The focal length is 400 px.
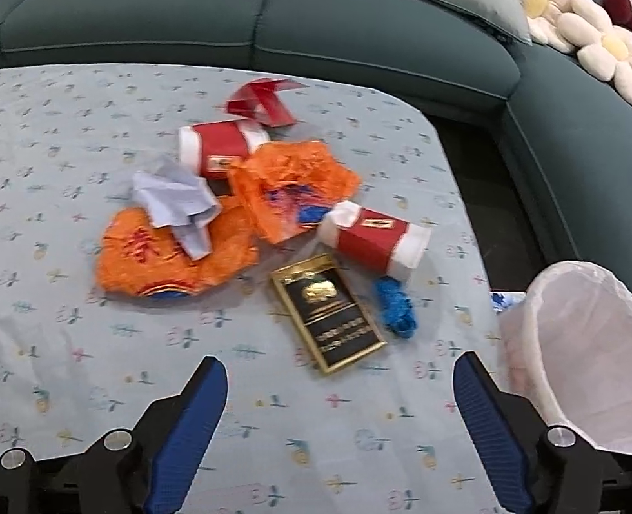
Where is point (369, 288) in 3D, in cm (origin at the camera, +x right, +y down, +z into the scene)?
(4.6, 2.7, 34.0)

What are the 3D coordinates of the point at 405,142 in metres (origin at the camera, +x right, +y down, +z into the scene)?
(0.111, -0.143, 0.473)

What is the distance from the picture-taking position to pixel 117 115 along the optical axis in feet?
1.329

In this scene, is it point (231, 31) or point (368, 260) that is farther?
point (231, 31)

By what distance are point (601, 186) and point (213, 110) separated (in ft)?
2.381

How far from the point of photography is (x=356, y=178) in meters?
0.392

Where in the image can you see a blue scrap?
[396,310]

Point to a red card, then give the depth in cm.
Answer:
(259, 102), 36.8 cm

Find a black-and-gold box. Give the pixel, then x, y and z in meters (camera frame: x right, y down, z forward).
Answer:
(327, 322), at (0.008, 0.050, 0.301)

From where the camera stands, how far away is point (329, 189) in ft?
1.264

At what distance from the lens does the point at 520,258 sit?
1.020 metres

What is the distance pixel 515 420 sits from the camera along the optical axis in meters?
0.079

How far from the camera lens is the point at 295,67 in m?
0.853

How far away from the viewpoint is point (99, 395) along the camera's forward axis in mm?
241

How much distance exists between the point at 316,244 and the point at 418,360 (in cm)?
13.5

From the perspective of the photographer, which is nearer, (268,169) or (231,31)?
(268,169)

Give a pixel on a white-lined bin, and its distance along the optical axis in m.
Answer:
(594,357), 0.429 m

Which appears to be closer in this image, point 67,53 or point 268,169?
point 268,169

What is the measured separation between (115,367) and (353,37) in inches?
33.33

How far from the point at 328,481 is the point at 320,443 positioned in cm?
2.8

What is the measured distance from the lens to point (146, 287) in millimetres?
281
